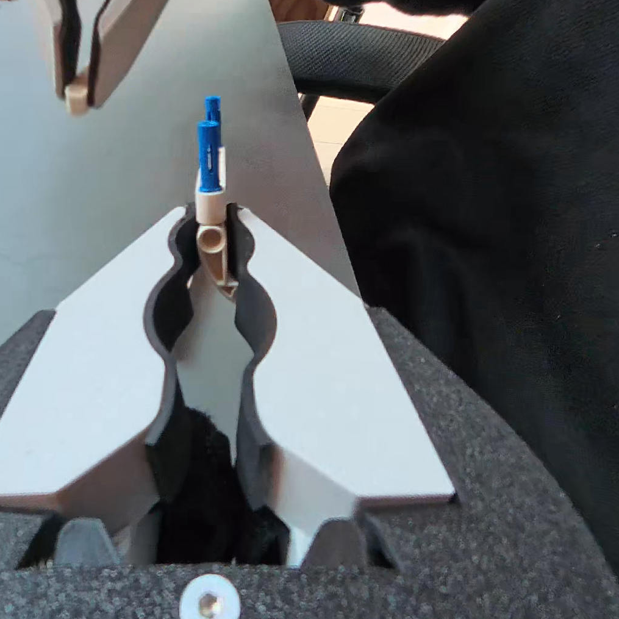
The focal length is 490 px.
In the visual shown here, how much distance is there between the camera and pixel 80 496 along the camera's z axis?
6.2 cm

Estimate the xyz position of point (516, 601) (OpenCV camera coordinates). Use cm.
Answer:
(2.1, 3.1, 6.2)

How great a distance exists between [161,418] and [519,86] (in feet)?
0.850

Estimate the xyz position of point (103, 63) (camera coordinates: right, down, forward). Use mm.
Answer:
(-71, -84, 151)

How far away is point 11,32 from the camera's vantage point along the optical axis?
227 mm

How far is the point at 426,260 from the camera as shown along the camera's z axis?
0.293m

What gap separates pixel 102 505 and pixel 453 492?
0.046 metres

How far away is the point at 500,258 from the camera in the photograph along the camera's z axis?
267mm

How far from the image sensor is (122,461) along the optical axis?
0.066 m

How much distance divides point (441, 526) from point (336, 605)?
1.9cm

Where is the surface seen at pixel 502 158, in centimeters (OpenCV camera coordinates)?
(9.5, -7.9, 26.8)

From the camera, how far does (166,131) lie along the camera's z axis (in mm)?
233

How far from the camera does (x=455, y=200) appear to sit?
290mm

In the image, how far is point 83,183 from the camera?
19.9 cm

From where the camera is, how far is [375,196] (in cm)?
32.6
